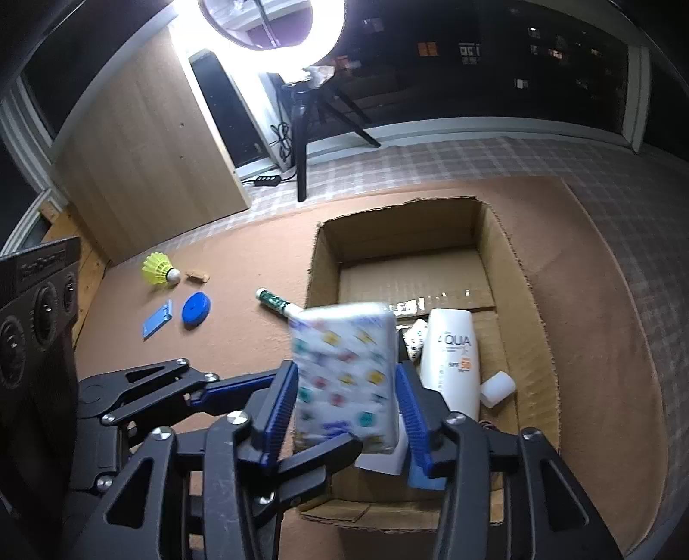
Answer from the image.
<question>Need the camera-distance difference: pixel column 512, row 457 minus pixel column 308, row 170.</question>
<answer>About -40.4 cm.</answer>
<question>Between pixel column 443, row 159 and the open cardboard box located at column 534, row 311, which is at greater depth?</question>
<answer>Pixel column 443, row 159.</answer>
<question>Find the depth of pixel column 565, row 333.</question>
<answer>About 18.9 cm.</answer>
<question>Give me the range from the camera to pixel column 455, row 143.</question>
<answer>About 39.9 cm.</answer>
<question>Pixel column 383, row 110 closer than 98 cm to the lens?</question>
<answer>Yes.</answer>
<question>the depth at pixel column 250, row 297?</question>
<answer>About 32.6 cm.</answer>
